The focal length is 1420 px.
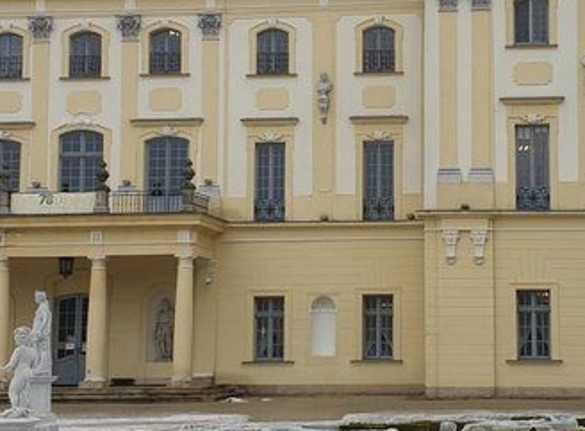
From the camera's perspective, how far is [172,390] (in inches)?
1280

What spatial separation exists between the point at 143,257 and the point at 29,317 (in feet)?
11.2

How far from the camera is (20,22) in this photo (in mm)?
36598

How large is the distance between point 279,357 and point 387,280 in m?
3.27

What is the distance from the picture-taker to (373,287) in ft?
114

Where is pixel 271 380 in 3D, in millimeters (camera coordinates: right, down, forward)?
(-498, 4020, 34640)

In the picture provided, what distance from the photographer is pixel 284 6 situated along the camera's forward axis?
35.8 metres

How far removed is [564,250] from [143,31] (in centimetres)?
1199

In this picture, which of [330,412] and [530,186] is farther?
[530,186]

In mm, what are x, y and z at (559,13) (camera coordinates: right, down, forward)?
(6351, -4822, 33513)

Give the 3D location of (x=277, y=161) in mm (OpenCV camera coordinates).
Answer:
(-378, -1359, 35376)

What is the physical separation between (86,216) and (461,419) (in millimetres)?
13898

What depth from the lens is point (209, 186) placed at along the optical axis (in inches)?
1394

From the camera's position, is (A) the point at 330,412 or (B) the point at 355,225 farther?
(B) the point at 355,225

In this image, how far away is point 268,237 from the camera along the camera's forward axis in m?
35.1

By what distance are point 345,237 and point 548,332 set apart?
5.52 m

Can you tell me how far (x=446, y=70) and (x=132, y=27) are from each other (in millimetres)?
8262

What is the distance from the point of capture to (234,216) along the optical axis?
35.3 metres

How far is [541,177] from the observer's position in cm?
3320

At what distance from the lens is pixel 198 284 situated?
35015mm
